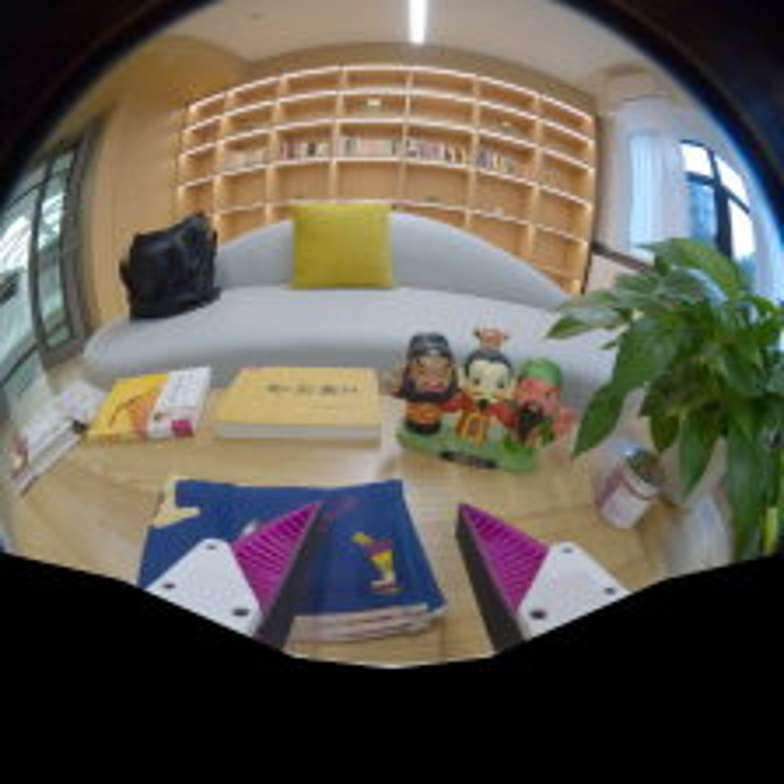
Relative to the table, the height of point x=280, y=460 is 0cm.
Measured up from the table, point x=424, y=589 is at 2cm.
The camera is 24cm above the table.
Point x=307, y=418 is 2cm above the table.
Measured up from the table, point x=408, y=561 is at 2cm.
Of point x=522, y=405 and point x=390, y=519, point x=390, y=519 is lower.
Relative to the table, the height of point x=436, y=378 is 9cm.
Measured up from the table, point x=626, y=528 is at 0cm.
